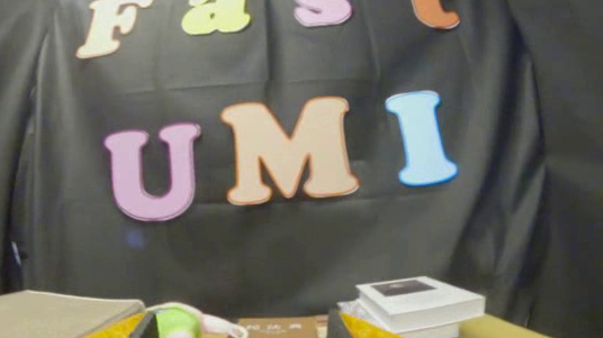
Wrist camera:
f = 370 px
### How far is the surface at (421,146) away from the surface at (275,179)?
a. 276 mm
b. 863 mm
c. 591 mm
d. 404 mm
d. 404 mm

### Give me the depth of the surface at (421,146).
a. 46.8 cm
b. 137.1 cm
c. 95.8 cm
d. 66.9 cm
c. 95.8 cm

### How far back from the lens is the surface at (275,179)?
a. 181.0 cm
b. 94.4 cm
b. 94.4 cm

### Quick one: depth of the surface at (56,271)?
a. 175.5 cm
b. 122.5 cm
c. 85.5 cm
c. 85.5 cm

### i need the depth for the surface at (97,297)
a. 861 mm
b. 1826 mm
a. 861 mm

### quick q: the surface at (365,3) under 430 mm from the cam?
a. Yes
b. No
b. No

